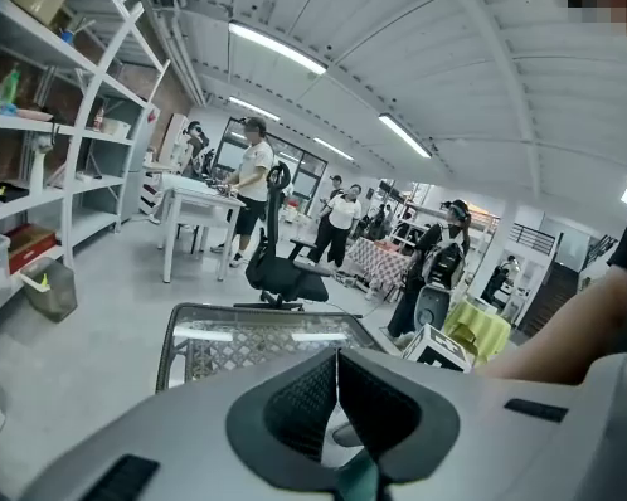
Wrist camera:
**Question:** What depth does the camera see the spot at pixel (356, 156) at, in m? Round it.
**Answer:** 4.52 m

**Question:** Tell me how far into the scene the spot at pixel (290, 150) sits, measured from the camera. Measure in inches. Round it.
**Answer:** 180 in

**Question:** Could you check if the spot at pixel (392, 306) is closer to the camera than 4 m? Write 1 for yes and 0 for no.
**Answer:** 1

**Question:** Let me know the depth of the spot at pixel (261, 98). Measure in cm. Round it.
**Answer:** 326 cm

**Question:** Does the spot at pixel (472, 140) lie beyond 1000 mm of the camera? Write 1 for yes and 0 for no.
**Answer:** 1

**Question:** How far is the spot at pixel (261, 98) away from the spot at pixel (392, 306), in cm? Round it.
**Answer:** 456 cm

